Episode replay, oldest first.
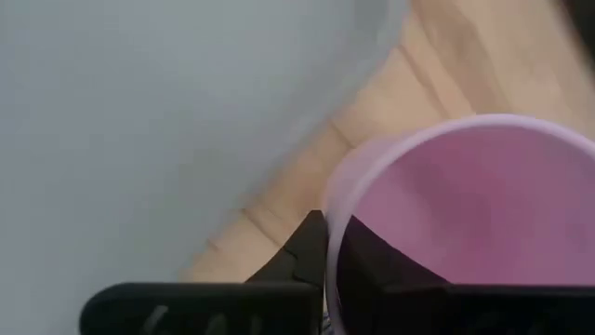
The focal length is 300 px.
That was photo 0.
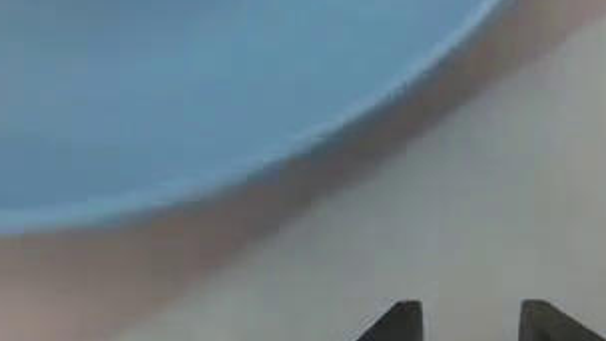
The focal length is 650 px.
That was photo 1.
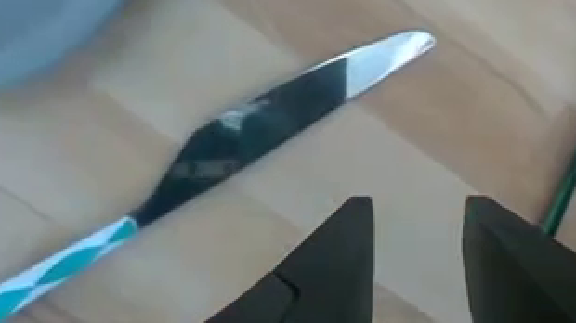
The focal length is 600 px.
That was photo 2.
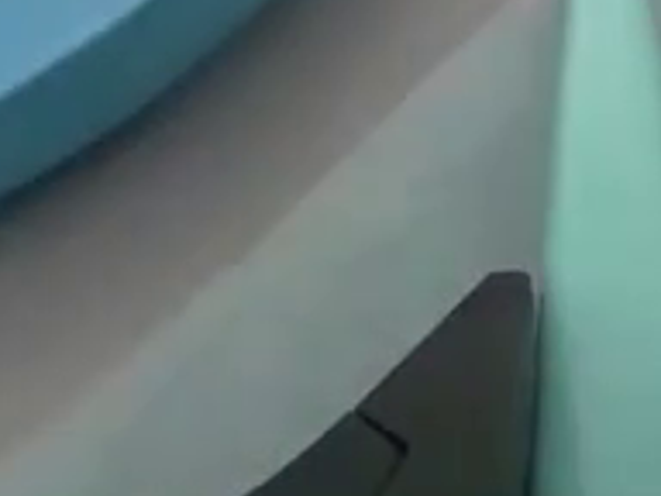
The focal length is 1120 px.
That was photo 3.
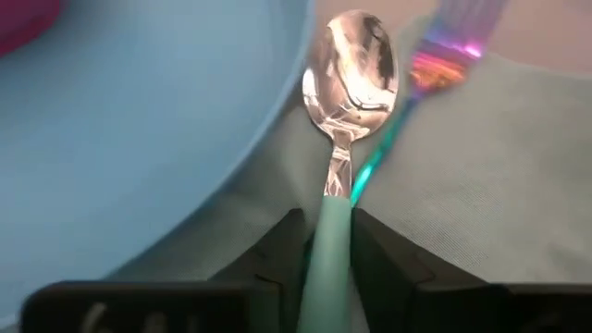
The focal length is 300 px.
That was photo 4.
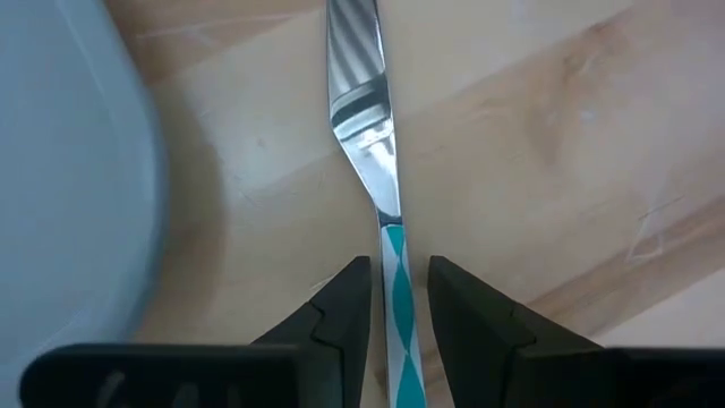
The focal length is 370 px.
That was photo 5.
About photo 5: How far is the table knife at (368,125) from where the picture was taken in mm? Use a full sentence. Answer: The estimated depth of the table knife at (368,125) from the camera is 109 mm.
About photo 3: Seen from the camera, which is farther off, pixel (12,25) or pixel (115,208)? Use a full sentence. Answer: When pixel (12,25) and pixel (115,208) are compared by camera distance, the farther is pixel (12,25).
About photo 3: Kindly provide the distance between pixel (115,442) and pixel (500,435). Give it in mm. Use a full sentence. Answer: A string stretched from pixel (115,442) to pixel (500,435) would measure 78 mm.
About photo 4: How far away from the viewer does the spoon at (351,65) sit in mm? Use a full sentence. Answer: In camera coordinates, the spoon at (351,65) has a depth of 116 mm.
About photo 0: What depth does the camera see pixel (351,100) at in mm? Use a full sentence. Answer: In camera coordinates, pixel (351,100) has a depth of 176 mm.
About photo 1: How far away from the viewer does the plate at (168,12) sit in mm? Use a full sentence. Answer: Along the camera's viewing axis, the plate at (168,12) is 168 mm out.
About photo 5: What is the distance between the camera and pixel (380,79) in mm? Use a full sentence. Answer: From the lens, pixel (380,79) is about 110 mm away.
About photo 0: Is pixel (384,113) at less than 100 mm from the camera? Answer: nope
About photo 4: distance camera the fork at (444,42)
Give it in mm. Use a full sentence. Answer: The fork at (444,42) appears at a camera distance of 131 mm.
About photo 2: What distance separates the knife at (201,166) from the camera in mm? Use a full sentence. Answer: The range from the camera to the knife at (201,166) is 198 mm.
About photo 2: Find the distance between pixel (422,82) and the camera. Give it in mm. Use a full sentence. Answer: Measured from the camera, pixel (422,82) is 193 mm away.
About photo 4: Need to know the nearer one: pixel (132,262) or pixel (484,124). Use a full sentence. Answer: Checking pixel (132,262) against pixel (484,124), the one with less depth is pixel (132,262).
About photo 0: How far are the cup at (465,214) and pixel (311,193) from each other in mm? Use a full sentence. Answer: The distance separating the cup at (465,214) and pixel (311,193) is roughly 80 mm.
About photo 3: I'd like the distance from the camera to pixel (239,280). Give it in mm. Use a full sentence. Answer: Pixel (239,280) has a depth from the camera of 149 mm.
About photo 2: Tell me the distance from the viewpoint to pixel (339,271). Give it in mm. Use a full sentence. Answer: The distance between the lens and pixel (339,271) is 76 mm.
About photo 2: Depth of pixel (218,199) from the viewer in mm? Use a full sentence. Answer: The image puts pixel (218,199) at a depth of 203 mm.
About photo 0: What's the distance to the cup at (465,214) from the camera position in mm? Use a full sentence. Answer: Relative to the camera, the cup at (465,214) sits at a depth of 147 mm.
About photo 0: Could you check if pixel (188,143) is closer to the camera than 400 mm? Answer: yep
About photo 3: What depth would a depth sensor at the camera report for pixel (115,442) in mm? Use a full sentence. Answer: Seen from the camera, pixel (115,442) lies at a depth of 142 mm.
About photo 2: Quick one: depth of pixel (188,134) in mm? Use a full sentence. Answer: The distance from the camera to pixel (188,134) is 198 mm.
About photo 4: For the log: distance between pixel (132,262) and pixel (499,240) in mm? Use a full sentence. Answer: Measured point to point, pixel (132,262) and pixel (499,240) are 127 mm apart.
